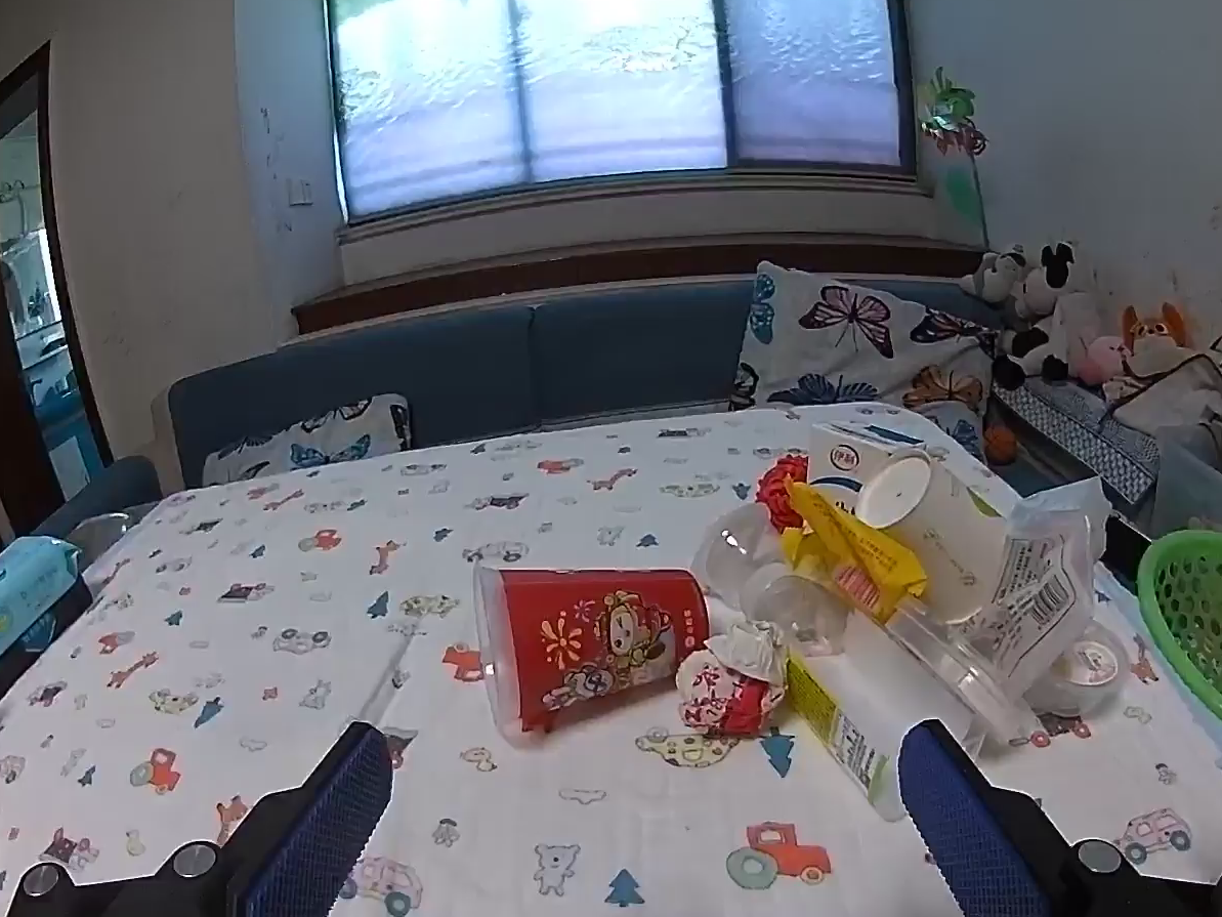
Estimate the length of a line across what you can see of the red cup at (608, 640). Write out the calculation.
True span ≈ 11.4 cm
Endpoints: (482, 652), (707, 631)
Apparent span = √((707 − 482)² + (652 − 631)²) = 226 px
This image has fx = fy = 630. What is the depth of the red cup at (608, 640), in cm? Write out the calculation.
Depth = focal length × true span ÷ apparent span = 630 × 11.4 ÷ 226 = 31.8 cm
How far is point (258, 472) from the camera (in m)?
1.18
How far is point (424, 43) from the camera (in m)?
1.54
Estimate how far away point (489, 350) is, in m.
1.35
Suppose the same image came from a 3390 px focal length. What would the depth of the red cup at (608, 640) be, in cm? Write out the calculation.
Depth = focal length × true span ÷ apparent span = 3390 × 11.4 ÷ 226 = 171.0 cm
